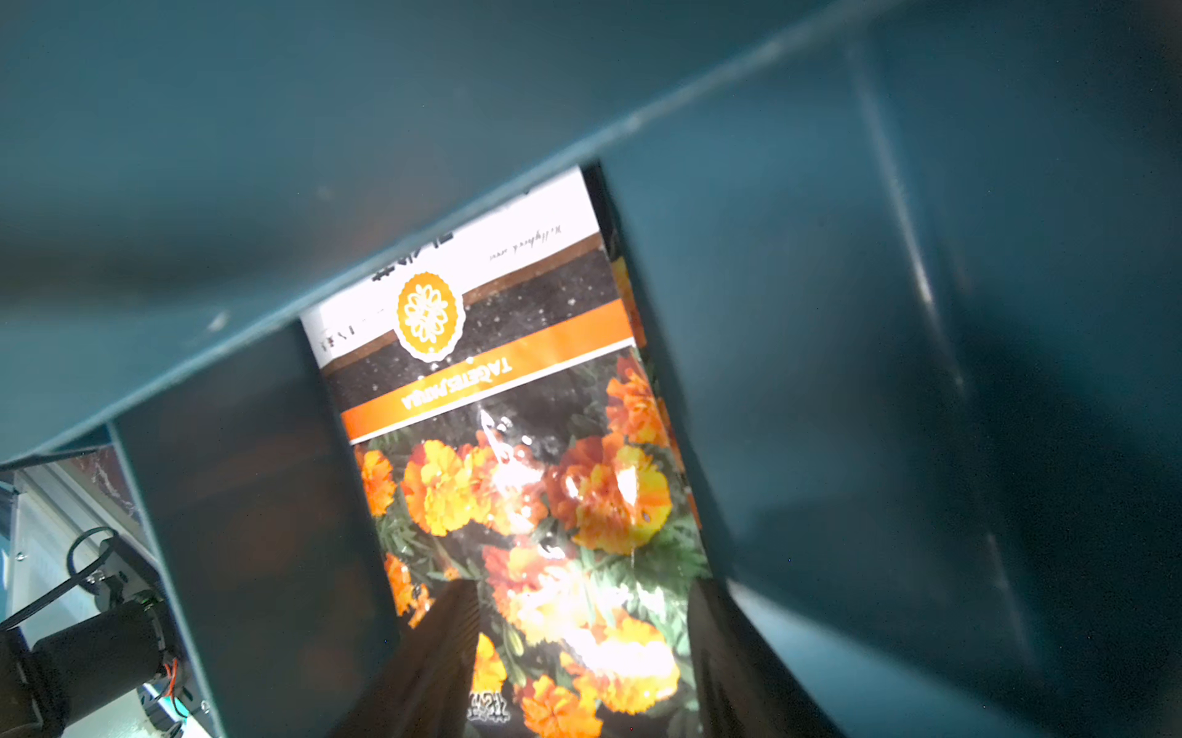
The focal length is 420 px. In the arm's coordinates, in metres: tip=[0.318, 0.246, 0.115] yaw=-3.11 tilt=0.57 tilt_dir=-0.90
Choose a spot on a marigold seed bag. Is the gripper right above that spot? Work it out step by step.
Marigold seed bag: at (512, 461)
Where the gripper would land: (610, 558)
Error right in the image: about -0.029 m
Error up in the image: about 0.023 m
Image right, in the arm's axes = (cos(yaw), sin(yaw)) = (cos(-3.11), sin(-3.11)) = (-1.000, -0.032)
Image up, in the arm's axes = (-sin(yaw), cos(yaw)) = (0.032, -1.000)
Move = error right * image right + error up * image up = -0.029 * (-1.000, -0.032) + 0.023 * (0.032, -1.000) = (0.030, -0.022) m
Goal = tip + move = (0.318, 0.246) + (0.030, -0.022) = (0.348, 0.224) m
Length of the move = sqrt(0.030^2 + (-0.022)^2) = 0.037 m
Lined up (within 0.02 m)? 0.037 >= 0.02, so no
